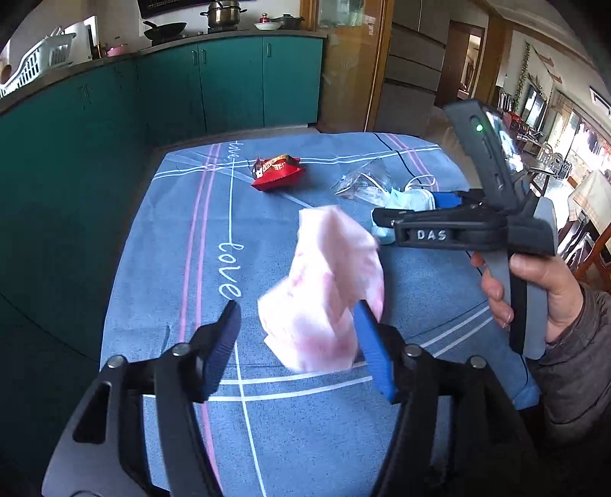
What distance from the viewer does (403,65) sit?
49.24 inches

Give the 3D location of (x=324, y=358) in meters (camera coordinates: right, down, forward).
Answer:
(0.019, 0.075, 0.144)

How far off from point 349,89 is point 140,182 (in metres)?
1.375

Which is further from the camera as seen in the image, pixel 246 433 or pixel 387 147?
pixel 387 147

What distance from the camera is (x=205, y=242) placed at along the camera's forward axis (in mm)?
241

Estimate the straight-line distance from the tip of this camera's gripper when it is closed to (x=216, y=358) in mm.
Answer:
62

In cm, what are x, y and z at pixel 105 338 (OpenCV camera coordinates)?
(-18.2, 8.8, 15.6)

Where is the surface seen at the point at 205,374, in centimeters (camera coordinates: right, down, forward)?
(-3.0, 4.2, 6.5)

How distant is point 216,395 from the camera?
0.469 feet

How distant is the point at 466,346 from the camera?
0.168m

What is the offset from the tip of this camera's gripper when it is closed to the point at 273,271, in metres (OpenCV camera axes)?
(-0.020, -0.011, 0.091)

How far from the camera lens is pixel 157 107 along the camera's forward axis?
1.184 meters

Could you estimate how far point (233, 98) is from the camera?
53.07 inches

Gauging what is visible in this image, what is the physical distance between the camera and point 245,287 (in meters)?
0.209

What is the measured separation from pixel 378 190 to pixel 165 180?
31.4cm

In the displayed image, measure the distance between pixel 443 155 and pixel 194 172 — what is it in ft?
1.455

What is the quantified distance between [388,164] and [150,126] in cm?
163.5

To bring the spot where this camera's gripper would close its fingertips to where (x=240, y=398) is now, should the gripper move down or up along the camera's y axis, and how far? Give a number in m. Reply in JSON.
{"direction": "down", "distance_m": 0.077}

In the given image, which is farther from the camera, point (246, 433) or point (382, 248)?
point (382, 248)

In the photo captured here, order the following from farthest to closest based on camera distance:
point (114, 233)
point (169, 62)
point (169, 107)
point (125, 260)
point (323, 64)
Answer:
point (323, 64)
point (169, 107)
point (169, 62)
point (114, 233)
point (125, 260)

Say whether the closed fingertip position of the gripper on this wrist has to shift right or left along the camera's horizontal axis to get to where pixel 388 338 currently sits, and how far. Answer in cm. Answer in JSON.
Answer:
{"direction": "right", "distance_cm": 3.8}

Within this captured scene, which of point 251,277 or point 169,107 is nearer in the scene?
point 251,277

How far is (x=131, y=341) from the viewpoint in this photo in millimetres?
159

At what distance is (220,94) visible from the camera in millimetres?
1292

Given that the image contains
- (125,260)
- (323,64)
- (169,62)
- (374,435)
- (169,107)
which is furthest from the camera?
(323,64)

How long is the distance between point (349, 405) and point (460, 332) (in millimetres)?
132

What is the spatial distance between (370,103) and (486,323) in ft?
4.034
